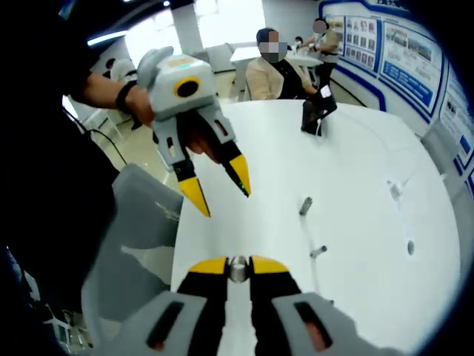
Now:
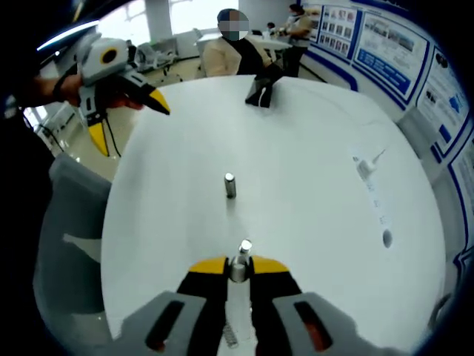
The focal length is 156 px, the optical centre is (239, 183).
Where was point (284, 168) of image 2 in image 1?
[338, 192]
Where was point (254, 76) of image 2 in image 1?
[302, 102]
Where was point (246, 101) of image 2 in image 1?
[302, 129]
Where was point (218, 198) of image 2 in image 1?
[292, 215]
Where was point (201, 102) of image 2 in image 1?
[262, 127]
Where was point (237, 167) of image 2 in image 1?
[304, 190]
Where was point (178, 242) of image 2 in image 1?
[260, 250]
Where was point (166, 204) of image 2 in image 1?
[247, 219]
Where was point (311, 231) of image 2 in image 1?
[357, 240]
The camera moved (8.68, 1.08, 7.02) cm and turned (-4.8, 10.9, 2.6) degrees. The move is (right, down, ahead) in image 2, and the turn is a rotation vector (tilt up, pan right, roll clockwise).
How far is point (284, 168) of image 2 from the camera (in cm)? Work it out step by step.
Match in image 1: (338, 192)
Lens distortion: too large to triangulate
Depth ≈ 28.9 cm
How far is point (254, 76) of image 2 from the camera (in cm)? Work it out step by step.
Match in image 1: (302, 102)
Lens distortion: too large to triangulate
Depth ≈ 52.6 cm
